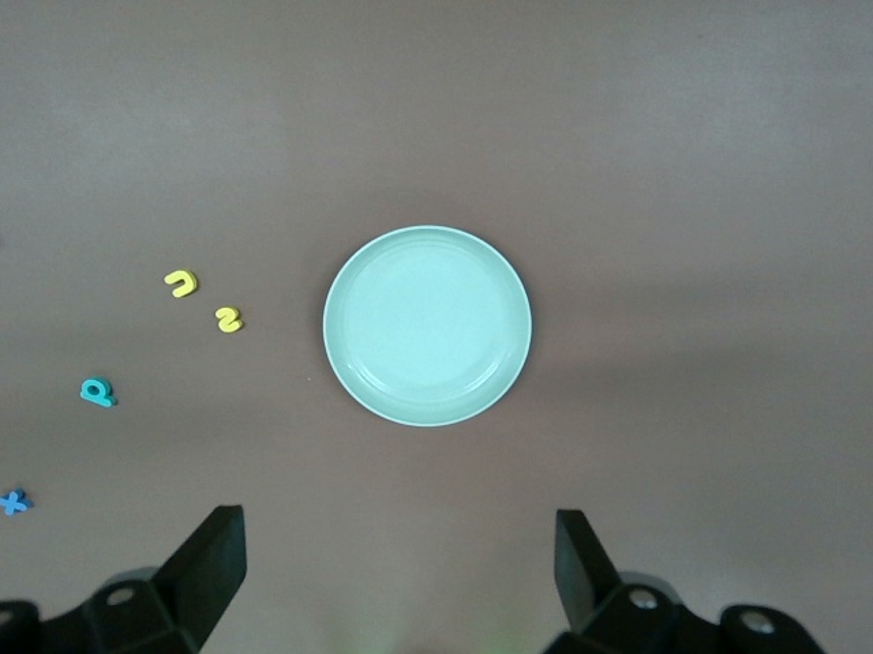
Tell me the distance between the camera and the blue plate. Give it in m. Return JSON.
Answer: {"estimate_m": 0.52}
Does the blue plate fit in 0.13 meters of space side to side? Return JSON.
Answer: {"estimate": false}
